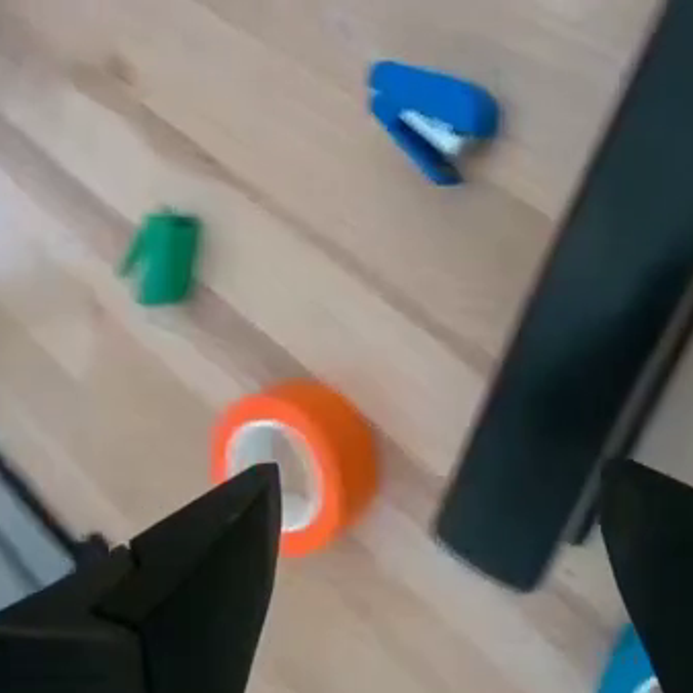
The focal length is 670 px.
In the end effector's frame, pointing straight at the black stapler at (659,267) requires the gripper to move up.
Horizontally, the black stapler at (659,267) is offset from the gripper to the right.
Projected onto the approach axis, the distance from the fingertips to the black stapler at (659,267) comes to 3.7 centimeters.
